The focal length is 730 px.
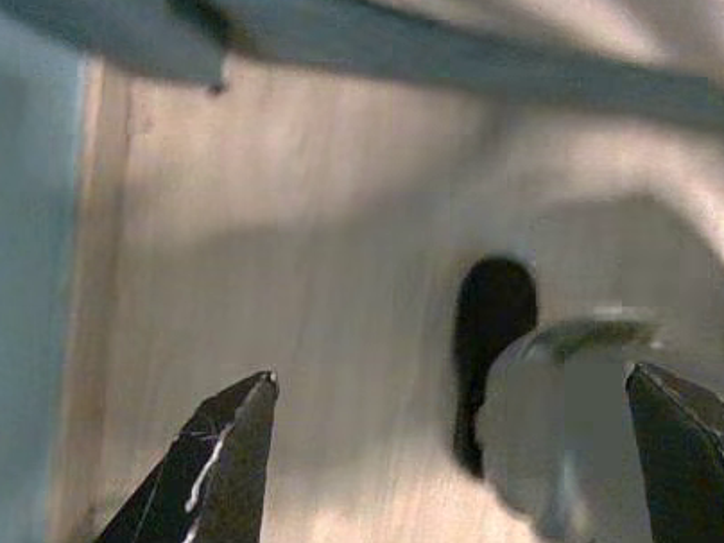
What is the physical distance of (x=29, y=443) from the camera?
579mm

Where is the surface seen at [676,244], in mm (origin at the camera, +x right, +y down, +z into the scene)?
(275, -24, 620)

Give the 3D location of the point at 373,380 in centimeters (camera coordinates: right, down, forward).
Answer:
(1.1, 9.9, 65.7)

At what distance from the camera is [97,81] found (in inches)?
23.04

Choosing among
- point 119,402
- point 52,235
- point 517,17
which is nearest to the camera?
point 517,17

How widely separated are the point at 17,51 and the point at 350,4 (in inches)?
9.35

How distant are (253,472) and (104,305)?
581 millimetres

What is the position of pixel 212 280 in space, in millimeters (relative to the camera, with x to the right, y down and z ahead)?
(-136, 8, 671)

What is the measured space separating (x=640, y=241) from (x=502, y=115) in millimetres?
163

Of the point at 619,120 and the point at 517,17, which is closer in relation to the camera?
the point at 517,17

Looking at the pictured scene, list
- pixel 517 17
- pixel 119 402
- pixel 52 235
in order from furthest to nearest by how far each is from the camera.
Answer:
pixel 119 402 → pixel 52 235 → pixel 517 17

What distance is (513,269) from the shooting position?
0.624 metres

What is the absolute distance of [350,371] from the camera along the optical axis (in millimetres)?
660

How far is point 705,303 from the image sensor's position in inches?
24.34

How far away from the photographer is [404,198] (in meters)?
0.645

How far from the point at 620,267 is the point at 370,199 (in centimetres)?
22.9

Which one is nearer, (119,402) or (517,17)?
(517,17)

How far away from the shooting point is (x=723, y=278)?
2.027 ft

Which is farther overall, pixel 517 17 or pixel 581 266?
pixel 581 266

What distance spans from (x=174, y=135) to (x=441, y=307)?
0.288 metres

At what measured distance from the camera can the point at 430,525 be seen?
66.2 cm

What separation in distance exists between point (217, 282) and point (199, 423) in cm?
58.6

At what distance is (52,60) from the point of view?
1.735ft
